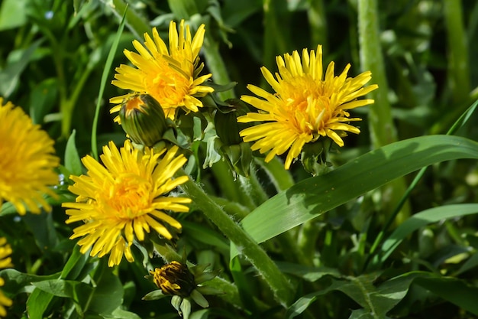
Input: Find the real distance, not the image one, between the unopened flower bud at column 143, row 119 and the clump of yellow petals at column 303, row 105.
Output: I get 4.4 centimeters.
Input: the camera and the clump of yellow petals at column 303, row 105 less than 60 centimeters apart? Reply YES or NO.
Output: YES.
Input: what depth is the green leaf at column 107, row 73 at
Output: About 30.5 centimeters.
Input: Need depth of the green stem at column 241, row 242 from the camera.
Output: 28.0 centimeters, roughly.
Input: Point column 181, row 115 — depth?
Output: Around 27.1 centimeters.
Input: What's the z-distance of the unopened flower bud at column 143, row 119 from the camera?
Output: Around 25.3 centimeters.
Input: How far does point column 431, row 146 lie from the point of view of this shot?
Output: Roughly 28.3 centimeters.
